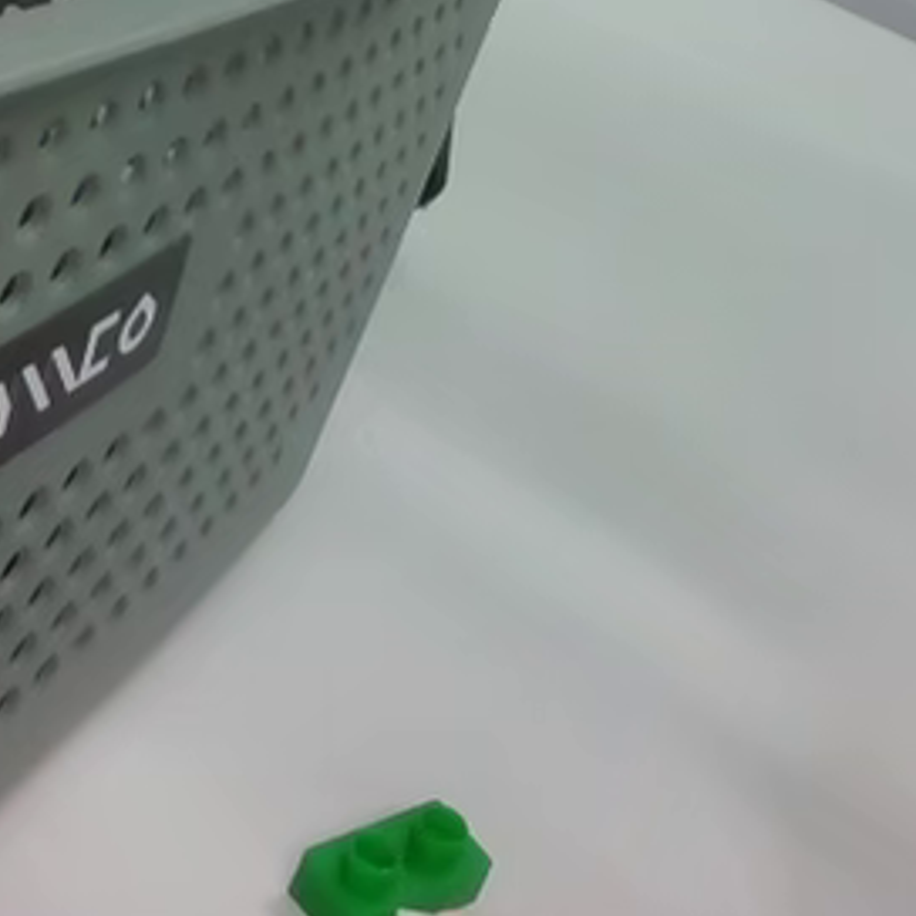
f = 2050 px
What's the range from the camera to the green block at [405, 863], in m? 0.337 m
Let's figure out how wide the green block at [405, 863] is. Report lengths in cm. 1.5 cm
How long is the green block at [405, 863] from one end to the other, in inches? 1.2 in
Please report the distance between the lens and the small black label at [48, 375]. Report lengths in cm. 25.5 cm
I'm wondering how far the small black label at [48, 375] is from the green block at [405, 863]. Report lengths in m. 0.129 m
